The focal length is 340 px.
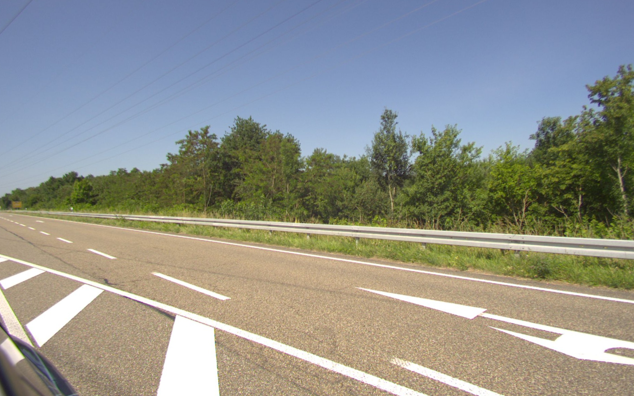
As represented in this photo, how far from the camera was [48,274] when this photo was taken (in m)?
7.33

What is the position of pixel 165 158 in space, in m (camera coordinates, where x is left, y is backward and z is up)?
(18.33, -40.44, 4.63)

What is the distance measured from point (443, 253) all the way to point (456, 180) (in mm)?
7981

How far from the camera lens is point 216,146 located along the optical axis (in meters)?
33.4

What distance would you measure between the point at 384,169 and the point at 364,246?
298 inches

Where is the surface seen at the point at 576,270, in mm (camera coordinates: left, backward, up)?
(-4469, -5898, -1227)

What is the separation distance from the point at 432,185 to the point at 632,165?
6.52m

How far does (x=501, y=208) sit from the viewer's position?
17316 millimetres

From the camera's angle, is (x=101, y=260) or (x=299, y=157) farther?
(x=299, y=157)

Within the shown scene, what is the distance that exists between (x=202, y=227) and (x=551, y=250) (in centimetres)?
1360

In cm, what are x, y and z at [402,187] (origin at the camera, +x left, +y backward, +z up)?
(-414, -1636, 51)

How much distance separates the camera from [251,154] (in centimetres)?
3278

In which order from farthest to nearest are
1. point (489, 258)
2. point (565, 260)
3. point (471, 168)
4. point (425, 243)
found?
1. point (471, 168)
2. point (425, 243)
3. point (489, 258)
4. point (565, 260)

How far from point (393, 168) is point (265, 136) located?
78.0ft

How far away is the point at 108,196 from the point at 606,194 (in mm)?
59162

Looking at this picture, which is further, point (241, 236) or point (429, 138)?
point (429, 138)

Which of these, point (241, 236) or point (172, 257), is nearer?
point (172, 257)

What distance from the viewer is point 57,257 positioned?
9.90m

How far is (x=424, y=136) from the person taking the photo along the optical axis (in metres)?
16.1

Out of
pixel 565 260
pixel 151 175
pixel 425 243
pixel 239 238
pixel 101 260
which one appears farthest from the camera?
pixel 151 175

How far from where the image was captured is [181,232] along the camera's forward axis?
16.7 metres

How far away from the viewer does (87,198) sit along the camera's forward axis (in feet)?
210

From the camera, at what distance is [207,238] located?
14.5 m
